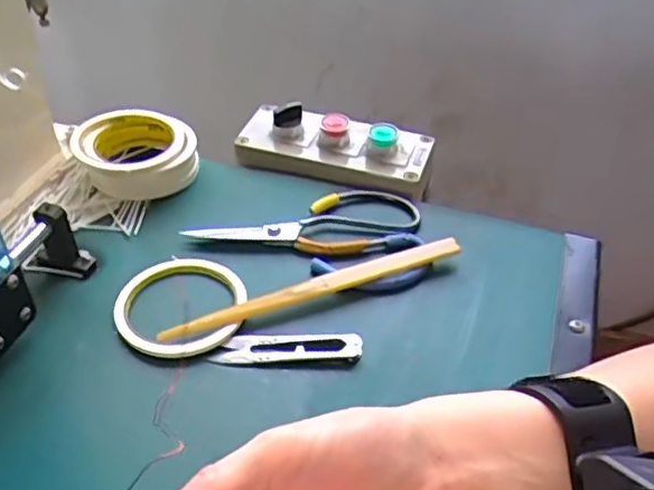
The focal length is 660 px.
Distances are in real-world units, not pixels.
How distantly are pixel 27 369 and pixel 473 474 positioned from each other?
330 millimetres

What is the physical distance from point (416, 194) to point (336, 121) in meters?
0.10

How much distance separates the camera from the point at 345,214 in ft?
1.84

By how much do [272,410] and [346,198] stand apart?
0.22 metres

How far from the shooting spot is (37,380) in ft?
1.46

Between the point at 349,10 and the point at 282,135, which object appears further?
the point at 349,10

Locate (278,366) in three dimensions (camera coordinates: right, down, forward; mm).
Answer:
(-33, 81, 442)

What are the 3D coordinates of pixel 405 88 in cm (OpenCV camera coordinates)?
(13.7, -27.0, 114.7)

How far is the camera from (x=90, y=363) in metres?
0.45

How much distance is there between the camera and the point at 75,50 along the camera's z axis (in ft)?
4.19

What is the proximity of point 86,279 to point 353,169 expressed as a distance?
245 millimetres

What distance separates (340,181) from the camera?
23.54 inches

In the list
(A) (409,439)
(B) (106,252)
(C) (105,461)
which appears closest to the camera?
(A) (409,439)

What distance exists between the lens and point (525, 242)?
21.09 inches

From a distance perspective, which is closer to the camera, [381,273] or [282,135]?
[381,273]

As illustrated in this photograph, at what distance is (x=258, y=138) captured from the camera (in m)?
0.62

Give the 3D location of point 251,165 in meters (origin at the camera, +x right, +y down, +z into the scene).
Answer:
(-0.070, -0.074, 0.614)

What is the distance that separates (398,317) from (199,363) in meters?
0.14

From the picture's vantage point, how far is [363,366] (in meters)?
0.45

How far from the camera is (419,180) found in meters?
0.58

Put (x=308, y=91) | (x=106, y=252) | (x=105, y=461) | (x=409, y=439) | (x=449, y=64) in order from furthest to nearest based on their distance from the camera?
(x=308, y=91) → (x=449, y=64) → (x=106, y=252) → (x=105, y=461) → (x=409, y=439)

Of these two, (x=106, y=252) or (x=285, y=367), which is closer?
(x=285, y=367)

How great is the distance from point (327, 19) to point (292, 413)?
2.560 feet
